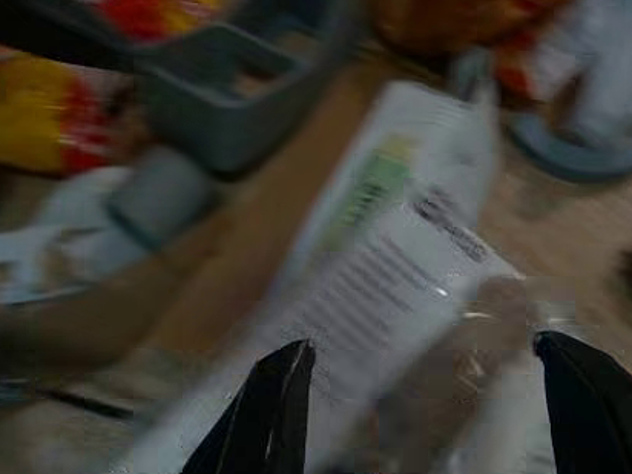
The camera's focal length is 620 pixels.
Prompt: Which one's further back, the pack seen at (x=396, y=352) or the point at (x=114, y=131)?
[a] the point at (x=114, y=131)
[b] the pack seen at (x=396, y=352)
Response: a

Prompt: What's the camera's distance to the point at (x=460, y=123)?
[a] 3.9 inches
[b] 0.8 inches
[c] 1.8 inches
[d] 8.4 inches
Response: d

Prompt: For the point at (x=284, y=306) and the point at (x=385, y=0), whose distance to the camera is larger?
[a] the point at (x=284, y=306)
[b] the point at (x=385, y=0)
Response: b

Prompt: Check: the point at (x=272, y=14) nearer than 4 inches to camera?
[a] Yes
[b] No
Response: b

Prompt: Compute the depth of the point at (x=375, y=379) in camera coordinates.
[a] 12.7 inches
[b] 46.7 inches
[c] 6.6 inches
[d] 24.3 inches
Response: c

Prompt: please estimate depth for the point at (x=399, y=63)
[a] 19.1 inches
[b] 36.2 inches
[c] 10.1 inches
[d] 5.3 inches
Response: c

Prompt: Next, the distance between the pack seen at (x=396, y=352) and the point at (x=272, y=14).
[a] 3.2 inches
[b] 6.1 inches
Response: b

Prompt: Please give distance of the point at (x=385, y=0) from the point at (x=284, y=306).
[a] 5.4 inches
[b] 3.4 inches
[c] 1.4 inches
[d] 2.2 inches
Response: a

